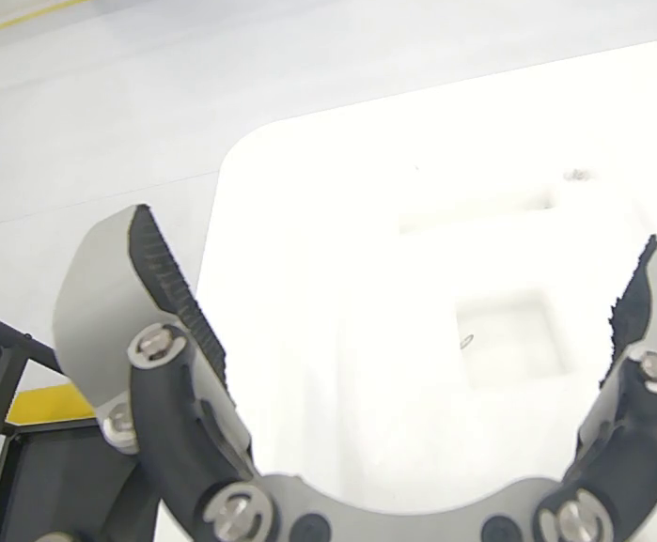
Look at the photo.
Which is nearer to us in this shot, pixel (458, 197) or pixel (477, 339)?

Pixel (477, 339).

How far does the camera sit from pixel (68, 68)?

Around 6.8 ft.

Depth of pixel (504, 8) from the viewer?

Around 4.7 ft.

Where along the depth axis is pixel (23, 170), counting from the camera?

Around 5.5 ft.

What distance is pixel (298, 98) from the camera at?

Around 4.9 ft.

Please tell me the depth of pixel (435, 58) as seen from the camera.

Around 4.5 ft.

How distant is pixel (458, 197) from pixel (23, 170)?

Around 6.1 ft.

